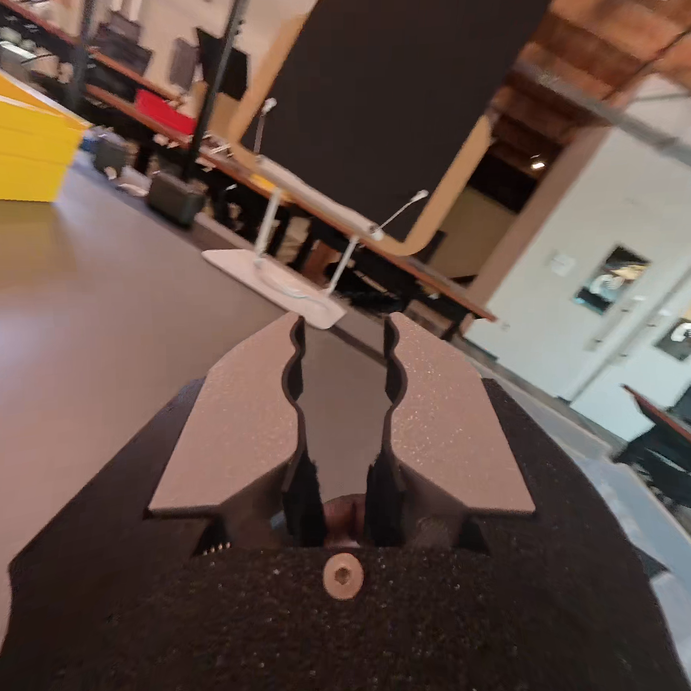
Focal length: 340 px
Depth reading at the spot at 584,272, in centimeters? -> Measured from the camera, the spot at 584,272 is 414.8 cm away.
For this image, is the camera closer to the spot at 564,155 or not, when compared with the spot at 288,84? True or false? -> false
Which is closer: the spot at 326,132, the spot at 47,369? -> Of the two, the spot at 326,132 and the spot at 47,369, the one nearest the camera is the spot at 47,369.
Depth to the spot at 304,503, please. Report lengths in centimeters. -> As far as I can tell, the spot at 304,503 is 23.1 cm from the camera.
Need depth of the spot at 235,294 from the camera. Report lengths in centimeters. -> The range from the camera to the spot at 235,294 is 46.8 cm.
